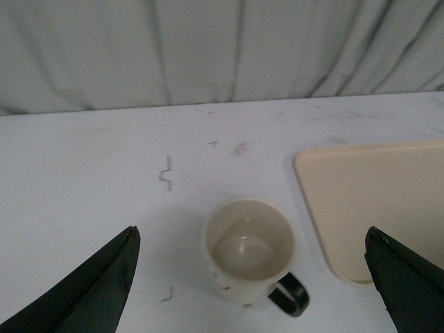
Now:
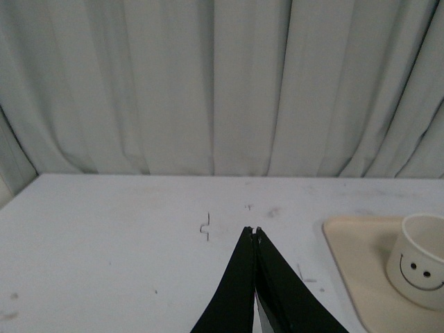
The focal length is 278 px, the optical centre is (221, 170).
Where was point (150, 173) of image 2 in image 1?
[94, 108]
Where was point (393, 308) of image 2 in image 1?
[359, 246]
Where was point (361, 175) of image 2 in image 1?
[336, 94]
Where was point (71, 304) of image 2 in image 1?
[24, 283]
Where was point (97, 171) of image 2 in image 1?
[27, 111]
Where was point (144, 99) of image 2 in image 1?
[59, 15]
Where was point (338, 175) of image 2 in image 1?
[311, 95]
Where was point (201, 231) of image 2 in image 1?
[161, 179]
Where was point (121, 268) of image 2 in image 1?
[75, 233]
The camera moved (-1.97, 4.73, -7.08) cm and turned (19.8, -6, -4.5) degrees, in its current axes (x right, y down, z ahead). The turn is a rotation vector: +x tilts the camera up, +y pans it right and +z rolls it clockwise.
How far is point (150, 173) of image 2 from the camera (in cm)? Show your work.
Match in image 1: (94, 108)
Lens distortion: small
Corrected for the turn = (94, 108) rotated by (-19.8, 6, 4.5) degrees = (131, 198)
Disparity in y = 198 - 173 = 25 px
Pixels from centre = 198 - 170 = 28 px
Depth = (focal length · move down - pixels from centre · move ahead) / disparity = (278 · 4.73 - 28 · (-7.08)) / 25 = (1314.94 - (-198.24)) / 25 = 1513.18 / 25 = 60.5 cm
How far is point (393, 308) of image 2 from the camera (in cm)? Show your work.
Match in image 1: (359, 246)
Lens distortion: small
Corrected for the turn = (359, 246) rotated by (-19.8, 6, 4.5) degrees = (417, 392)
Disparity in y = 392 - 308 = 84 px
Pixels from centre = 392 - 170 = 222 px
Depth = (focal length · move down - pixels from centre · move ahead) / disparity = (278 · 4.73 - 222 · (-7.08)) / 84 = (1314.94 - (-1571.76)) / 84 = 2886.7 / 84 = 34.4 cm
